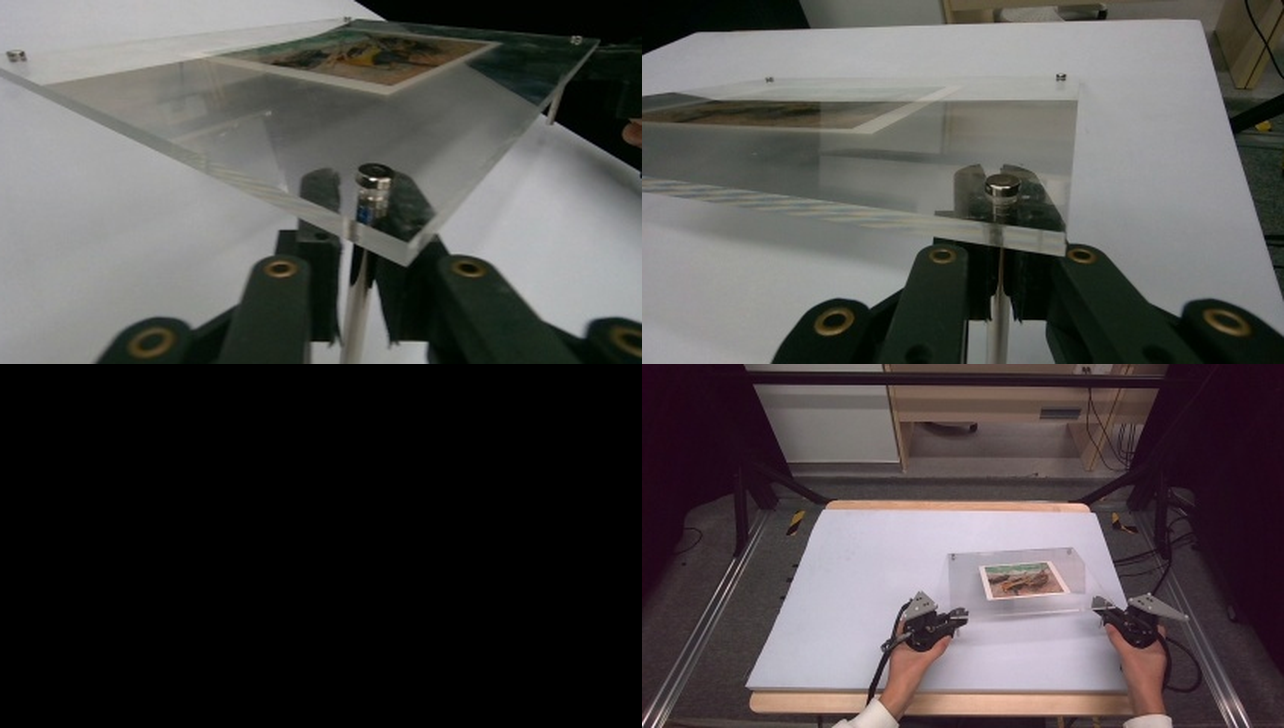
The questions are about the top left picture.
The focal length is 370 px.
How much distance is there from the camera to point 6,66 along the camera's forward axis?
18.1cm

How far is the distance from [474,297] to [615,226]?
11.03 inches

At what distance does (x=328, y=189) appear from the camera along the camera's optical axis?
0.09 m

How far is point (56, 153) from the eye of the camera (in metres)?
0.17

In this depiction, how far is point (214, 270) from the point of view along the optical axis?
5.77 inches

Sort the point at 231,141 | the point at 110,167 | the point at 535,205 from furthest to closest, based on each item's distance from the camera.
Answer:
the point at 535,205 > the point at 110,167 > the point at 231,141

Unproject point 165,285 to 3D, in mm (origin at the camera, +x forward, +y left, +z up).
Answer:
(136, 58, -38)

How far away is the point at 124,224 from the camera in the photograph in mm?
150

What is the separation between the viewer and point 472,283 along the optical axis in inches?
2.63

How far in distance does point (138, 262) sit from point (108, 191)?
0.04 meters

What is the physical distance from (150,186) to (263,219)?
5.4cm

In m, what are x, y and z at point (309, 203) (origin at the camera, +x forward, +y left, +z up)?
(0.080, 0.002, -0.005)

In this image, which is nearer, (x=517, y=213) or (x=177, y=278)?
(x=177, y=278)

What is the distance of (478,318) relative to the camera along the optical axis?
0.06 metres

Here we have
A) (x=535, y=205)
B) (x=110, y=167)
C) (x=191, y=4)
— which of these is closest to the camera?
(x=110, y=167)

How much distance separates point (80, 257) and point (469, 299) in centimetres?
13.4

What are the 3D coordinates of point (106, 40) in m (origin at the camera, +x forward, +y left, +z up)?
(0.246, 0.143, 0.095)

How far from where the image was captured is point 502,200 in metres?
0.25

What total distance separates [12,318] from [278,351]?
0.11 meters

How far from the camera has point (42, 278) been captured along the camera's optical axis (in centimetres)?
12.4

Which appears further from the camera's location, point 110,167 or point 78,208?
point 110,167

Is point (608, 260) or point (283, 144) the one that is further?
point (608, 260)

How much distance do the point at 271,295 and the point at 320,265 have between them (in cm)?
1.9
